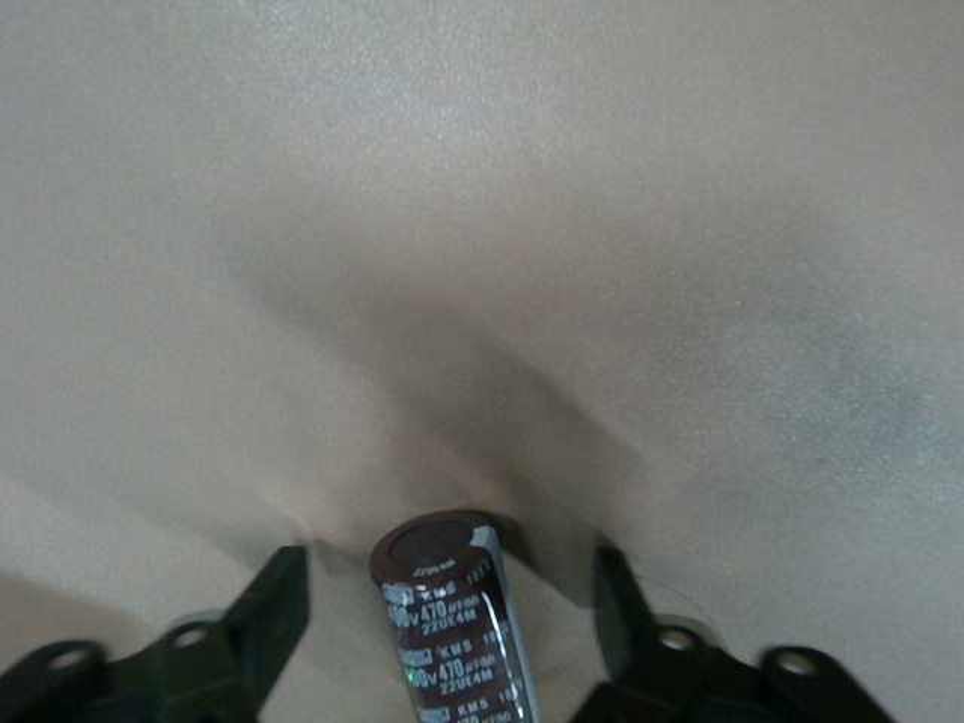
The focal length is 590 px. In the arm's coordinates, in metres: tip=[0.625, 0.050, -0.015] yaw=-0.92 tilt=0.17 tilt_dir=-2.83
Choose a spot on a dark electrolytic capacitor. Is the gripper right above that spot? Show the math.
Dark electrolytic capacitor: at (437, 568)
Going straight down, the gripper lands at: (450, 588)
Error right in the image ≈ 0.002 m
Error up in the image ≈ 0.027 m
Image right, in the arm's axes = (cos(yaw), sin(yaw)) = (cos(-0.92), sin(-0.92)) = (0.606, -0.796)
Image up, in the arm's axes = (-sin(yaw), cos(yaw)) = (0.796, 0.606)
Move = error right × image right + error up × image up = 0.002 × (0.606, -0.796) + 0.027 × (0.796, 0.606) = (0.023, 0.015) m
New position = tip + move = (0.625, 0.050) + (0.023, 0.015) = (0.648, 0.065) m
Length of the move = √(0.023² + 0.015²) = 0.027 m
Lined up (within 0.02 m)? 0.027 ≥ 0.02, so no
